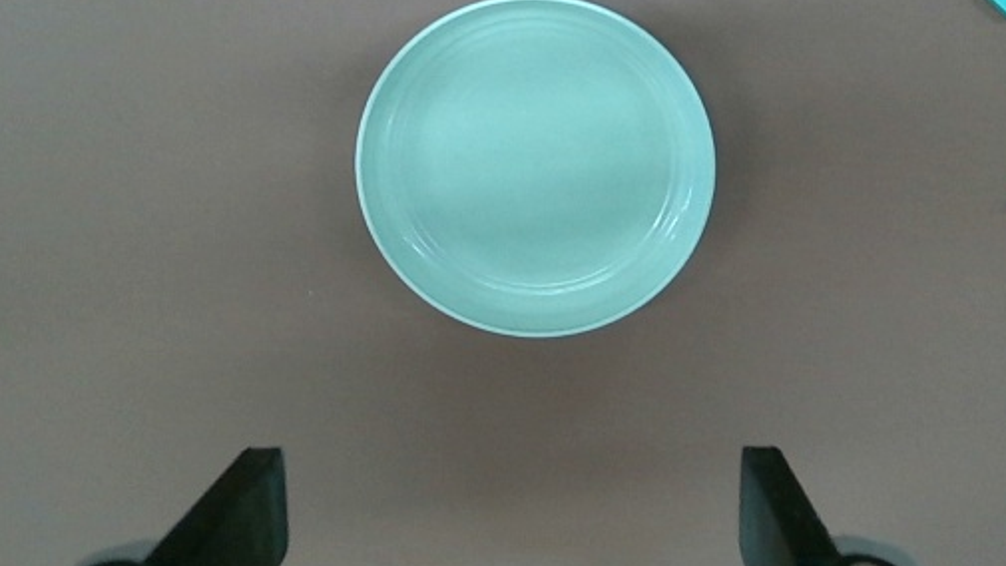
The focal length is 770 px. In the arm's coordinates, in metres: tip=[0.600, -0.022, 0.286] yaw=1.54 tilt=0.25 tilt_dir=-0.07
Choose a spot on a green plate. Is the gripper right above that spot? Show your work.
Green plate: at (532, 162)
Where the gripper would land: (548, 116)
Error right in the picture ≈ -0.009 m
Error up in the picture ≈ -0.026 m
Picture right, in the arm's axes = (cos(yaw), sin(yaw)) = (cos(1.54), sin(1.54)) = (0.031, 1.000)
Picture up, in the arm's axes = (-sin(yaw), cos(yaw)) = (-1.000, 0.031)
Move = error right * picture right + error up * picture up = -0.009 * (0.031, 1.000) + (-0.026) * (-1.000, 0.031) = (0.026, -0.010) m
Target = tip + move = (0.600, -0.022) + (0.026, -0.010) = (0.626, -0.032) m
Distance to move = sqrt(0.026^2 + (-0.010)^2) = 0.028 m
Lined up (within 0.02 m)? 0.028 >= 0.02, so no
